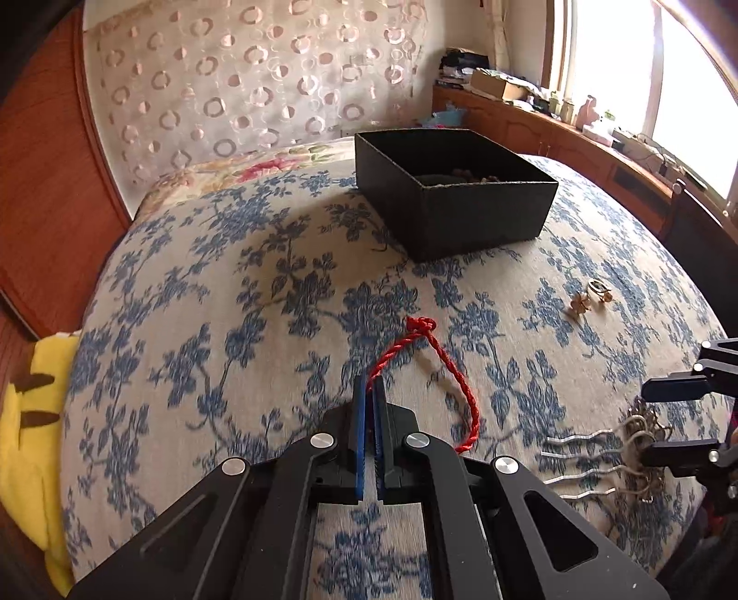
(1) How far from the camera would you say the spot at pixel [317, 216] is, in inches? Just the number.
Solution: 9.0
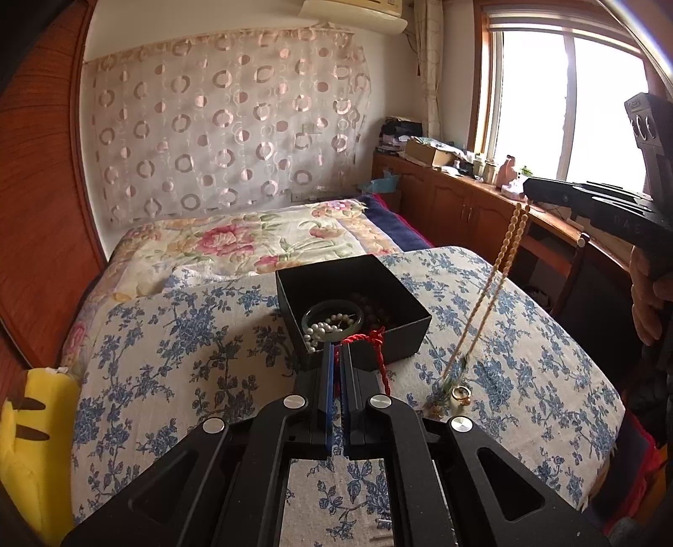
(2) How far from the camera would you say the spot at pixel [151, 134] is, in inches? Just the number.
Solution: 51.0
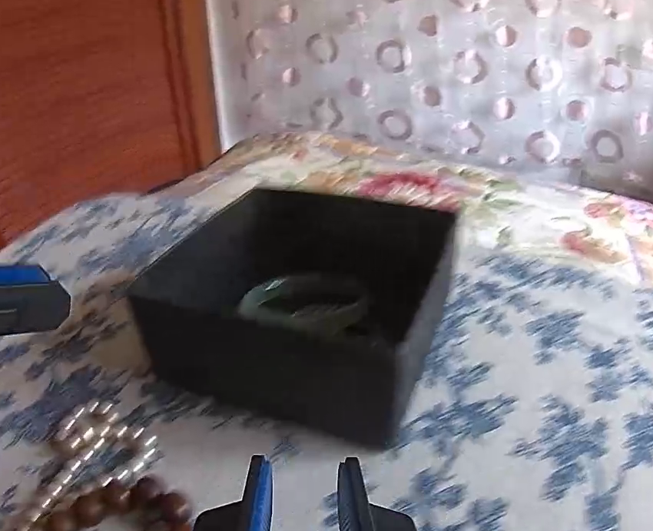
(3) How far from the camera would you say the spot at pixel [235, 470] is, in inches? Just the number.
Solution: 7.1
